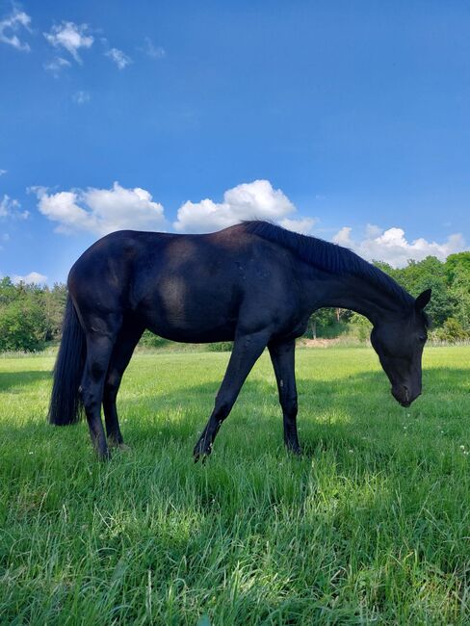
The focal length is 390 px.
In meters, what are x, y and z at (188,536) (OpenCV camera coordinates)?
(-0.26, 1.24, 2.15)

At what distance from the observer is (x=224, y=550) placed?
6.47 feet

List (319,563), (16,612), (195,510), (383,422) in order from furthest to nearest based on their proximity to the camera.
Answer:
(383,422), (195,510), (319,563), (16,612)

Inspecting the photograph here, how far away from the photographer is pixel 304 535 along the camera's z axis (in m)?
2.20

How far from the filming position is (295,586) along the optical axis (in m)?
1.79

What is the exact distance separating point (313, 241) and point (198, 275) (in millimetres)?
1326

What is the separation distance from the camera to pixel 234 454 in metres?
3.68

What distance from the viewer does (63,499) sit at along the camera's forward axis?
8.59 feet

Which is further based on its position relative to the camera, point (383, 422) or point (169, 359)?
point (169, 359)

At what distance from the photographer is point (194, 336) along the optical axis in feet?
13.2

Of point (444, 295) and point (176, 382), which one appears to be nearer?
point (176, 382)

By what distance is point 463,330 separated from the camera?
204 feet

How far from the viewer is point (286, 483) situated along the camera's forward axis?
2.68m

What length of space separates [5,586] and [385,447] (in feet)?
11.4

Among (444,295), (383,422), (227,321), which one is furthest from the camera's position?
(444,295)

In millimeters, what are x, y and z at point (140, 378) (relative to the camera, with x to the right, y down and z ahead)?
(-3649, 2537, 14938)

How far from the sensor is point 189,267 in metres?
3.92

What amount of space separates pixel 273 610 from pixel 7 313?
84969mm

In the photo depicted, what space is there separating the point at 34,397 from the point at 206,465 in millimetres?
8358

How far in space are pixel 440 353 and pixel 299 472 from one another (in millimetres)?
28087

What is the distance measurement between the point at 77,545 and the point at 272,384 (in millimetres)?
9827

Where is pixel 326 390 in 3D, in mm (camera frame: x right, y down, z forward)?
(2338, 1992, 9977)

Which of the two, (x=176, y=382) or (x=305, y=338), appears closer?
(x=176, y=382)
